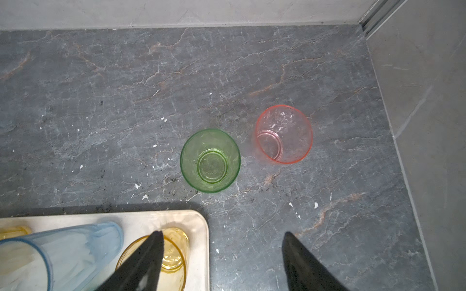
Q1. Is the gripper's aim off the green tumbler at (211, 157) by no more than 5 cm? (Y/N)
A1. N

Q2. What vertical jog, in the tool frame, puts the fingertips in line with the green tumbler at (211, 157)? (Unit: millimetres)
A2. Move the gripper 72 mm down.

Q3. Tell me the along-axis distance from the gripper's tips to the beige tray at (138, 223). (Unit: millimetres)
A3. Approximately 134 mm.

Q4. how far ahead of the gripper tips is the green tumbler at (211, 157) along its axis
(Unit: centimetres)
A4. Looks like 21.2 cm.

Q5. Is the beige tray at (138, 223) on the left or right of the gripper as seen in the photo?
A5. Going by the photo, left.

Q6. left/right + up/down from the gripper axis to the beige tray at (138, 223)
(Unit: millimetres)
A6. It's 151 mm left and 152 mm down in the gripper's frame.

